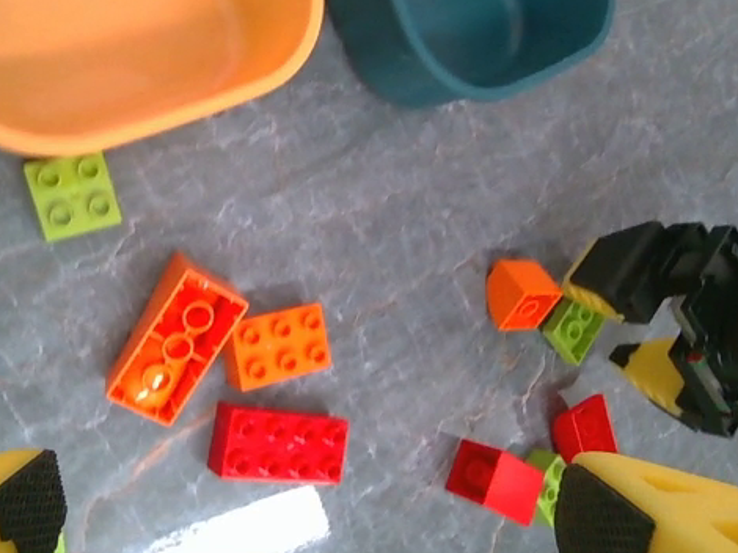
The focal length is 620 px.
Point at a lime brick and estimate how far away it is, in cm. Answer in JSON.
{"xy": [71, 195], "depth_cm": 25.2}
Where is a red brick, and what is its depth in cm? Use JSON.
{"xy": [278, 442], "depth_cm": 28.9}
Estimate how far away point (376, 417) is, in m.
0.337
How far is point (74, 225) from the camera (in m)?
0.253
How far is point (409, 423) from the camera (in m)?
0.347
